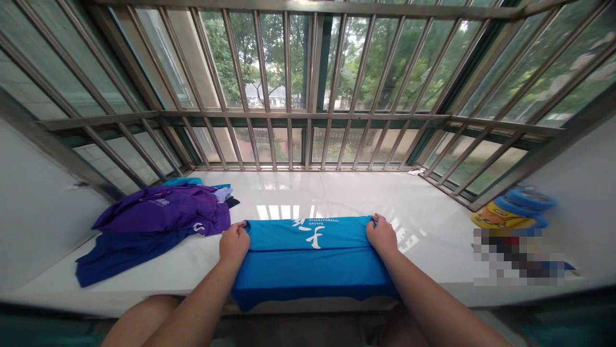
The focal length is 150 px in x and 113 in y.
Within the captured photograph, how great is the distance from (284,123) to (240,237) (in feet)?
2.288

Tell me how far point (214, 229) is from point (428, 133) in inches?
48.96

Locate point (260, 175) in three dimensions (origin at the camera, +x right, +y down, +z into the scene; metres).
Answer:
(-0.280, 0.054, 0.978)

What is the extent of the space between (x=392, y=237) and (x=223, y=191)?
2.333 feet

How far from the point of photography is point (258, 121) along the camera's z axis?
31.24 inches

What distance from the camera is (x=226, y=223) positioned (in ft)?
1.884

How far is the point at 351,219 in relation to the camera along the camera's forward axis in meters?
0.582

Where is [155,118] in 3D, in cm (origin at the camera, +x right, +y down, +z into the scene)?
(-69.3, -30.9, 69.6)

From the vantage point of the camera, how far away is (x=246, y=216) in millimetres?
1309

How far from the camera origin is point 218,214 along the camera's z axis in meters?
0.590

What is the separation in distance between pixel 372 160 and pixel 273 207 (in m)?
0.897

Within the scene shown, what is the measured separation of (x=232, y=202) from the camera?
2.205 ft

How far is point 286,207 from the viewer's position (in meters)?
1.255

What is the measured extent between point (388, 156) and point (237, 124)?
91.5 cm

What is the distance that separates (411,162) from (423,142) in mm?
185

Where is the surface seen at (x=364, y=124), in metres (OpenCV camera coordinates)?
(0.311, -0.300, 0.768)

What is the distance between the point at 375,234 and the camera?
0.480m

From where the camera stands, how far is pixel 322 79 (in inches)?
26.11
